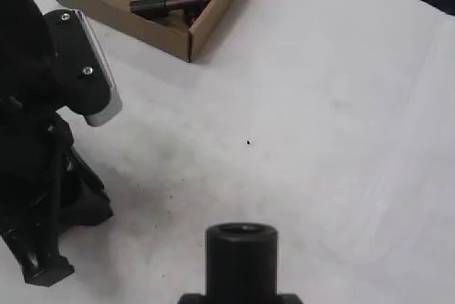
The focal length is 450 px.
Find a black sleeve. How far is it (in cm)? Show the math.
Position in the image: (240, 291)
Edge pixels: (205, 297), (276, 300)
Size in the image = √((276 − 205)² + (300 − 297)²) = 71 px
Physical size ≈ 1.7 cm
Depth = focal length × physical size / size in the image = 450 × 1.7 / 71 = 10.8 cm
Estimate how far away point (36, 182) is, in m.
0.270
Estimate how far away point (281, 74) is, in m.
0.439
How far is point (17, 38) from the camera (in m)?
0.184
